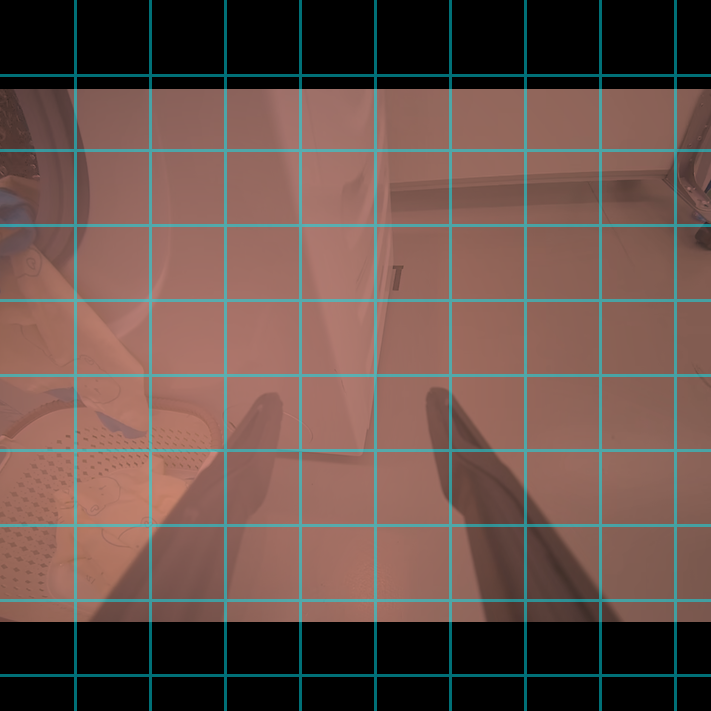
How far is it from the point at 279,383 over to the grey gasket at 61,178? ~23.0 centimetres
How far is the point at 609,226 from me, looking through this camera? 76.3 centimetres or so.
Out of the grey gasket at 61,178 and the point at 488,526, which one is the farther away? The grey gasket at 61,178, I'd say.
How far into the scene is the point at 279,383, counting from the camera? About 36.1 centimetres from the camera.
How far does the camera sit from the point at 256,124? I'd estimate 18.2 centimetres.
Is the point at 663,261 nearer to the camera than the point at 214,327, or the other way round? The point at 214,327 is nearer the lens.
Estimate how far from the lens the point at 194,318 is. Its depth is about 30.4 centimetres.
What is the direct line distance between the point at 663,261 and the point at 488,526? Best guess: 86.1 centimetres.
